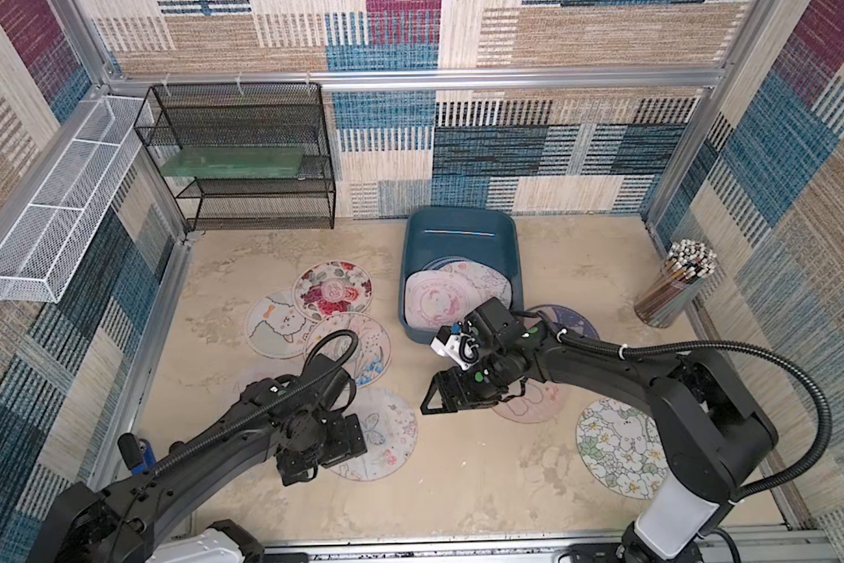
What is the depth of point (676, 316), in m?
1.010
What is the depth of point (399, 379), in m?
0.951
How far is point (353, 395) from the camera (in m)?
0.703
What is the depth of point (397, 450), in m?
0.870
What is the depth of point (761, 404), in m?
0.917
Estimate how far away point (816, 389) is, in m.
0.446
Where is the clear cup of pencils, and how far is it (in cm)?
(687, 260), 90.3 cm
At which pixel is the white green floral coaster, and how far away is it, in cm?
(600, 434), 89.1 cm
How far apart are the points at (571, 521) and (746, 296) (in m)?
0.549
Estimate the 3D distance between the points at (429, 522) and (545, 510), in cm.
19.6
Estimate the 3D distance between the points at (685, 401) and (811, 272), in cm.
51.2
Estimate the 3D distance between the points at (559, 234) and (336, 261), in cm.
54.8
